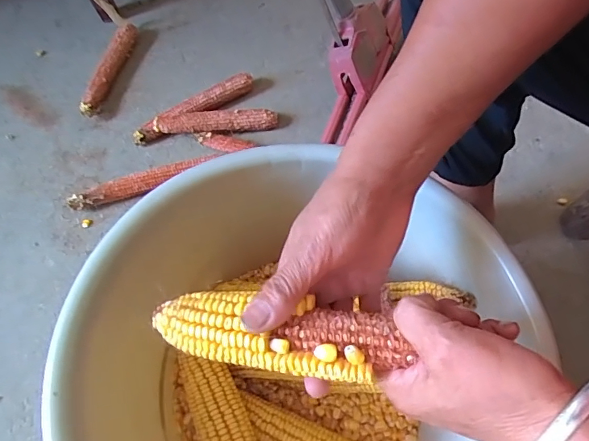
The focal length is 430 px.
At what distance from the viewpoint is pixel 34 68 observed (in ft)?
2.614

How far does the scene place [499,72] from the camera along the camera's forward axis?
25.5 cm

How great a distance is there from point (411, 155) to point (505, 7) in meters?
0.093

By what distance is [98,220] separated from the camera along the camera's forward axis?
688 mm

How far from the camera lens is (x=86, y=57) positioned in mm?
795

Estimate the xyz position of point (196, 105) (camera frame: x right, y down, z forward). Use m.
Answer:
(-0.168, -0.197, 0.741)

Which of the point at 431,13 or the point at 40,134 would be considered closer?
the point at 431,13

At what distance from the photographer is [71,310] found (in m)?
0.324

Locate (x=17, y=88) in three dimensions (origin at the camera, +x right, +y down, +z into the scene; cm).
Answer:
(-49.8, -23.8, 77.8)

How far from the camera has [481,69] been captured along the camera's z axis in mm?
250

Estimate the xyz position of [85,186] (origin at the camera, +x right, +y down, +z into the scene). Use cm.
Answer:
(-33.9, -5.5, 70.1)

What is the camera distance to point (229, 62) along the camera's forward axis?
83.2 centimetres

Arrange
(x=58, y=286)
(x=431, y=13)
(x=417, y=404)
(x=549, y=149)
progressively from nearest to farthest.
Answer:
(x=417, y=404), (x=431, y=13), (x=58, y=286), (x=549, y=149)

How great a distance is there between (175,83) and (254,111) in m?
0.187

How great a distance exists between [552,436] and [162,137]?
684mm

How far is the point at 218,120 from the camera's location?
72.5 centimetres

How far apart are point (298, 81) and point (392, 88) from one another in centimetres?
59.7

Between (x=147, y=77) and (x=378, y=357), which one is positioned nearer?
(x=378, y=357)

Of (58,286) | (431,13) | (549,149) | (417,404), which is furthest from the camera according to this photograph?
(549,149)

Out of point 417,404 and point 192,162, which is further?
point 192,162

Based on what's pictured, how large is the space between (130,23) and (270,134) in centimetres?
36.3

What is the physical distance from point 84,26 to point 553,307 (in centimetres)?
94.1

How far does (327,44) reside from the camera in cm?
82.3
